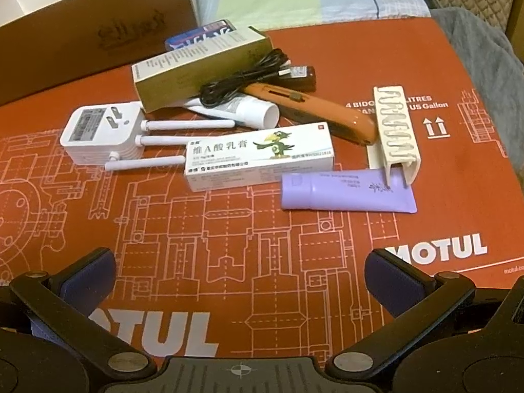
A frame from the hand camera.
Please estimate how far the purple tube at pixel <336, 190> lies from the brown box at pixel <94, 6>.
337 millimetres
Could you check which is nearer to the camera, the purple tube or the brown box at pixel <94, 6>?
The purple tube
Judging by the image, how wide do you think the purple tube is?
32 millimetres
